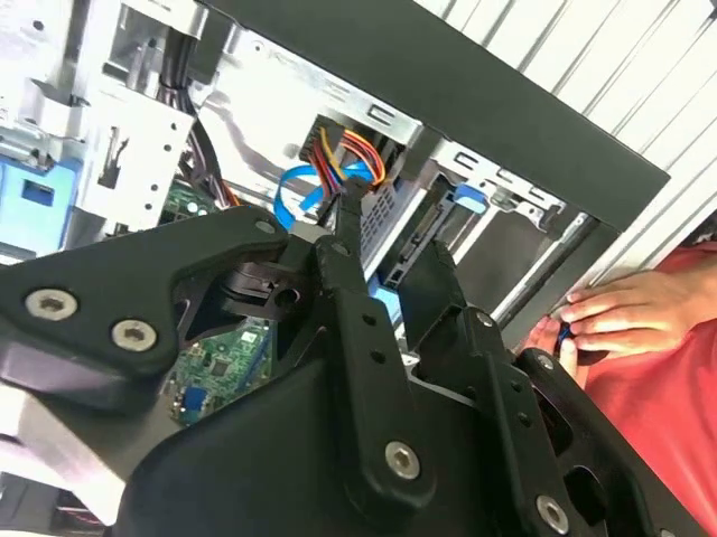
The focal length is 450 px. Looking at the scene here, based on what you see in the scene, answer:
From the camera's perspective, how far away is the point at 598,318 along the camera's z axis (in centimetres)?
47.8

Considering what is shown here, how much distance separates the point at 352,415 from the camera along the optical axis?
69 mm

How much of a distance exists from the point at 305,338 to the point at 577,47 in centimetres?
36.4

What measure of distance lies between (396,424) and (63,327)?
51 millimetres

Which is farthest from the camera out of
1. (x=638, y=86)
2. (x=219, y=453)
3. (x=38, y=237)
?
(x=638, y=86)

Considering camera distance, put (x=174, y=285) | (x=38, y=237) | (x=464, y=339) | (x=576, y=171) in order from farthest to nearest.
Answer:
1. (x=576, y=171)
2. (x=38, y=237)
3. (x=464, y=339)
4. (x=174, y=285)

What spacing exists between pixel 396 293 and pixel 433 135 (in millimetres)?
99

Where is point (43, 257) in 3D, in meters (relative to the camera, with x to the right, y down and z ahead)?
(-0.050, -0.001, 0.070)

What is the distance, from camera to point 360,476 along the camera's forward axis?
0.061m

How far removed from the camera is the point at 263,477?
6.1 cm

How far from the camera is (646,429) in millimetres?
649

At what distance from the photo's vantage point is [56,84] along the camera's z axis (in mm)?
166

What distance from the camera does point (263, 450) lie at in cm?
6.5

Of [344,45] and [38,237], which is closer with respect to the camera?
[344,45]

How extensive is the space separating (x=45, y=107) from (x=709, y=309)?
61.3 cm

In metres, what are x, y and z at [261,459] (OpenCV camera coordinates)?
(-0.014, 0.028, 0.063)

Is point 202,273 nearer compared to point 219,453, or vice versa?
point 219,453

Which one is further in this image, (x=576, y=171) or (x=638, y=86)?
(x=638, y=86)

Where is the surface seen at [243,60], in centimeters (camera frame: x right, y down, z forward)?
(-4.3, -7.7, 16.7)

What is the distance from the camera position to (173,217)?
361 mm

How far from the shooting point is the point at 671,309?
462 mm

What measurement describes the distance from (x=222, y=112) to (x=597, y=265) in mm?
421

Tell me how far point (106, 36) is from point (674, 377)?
78.9cm
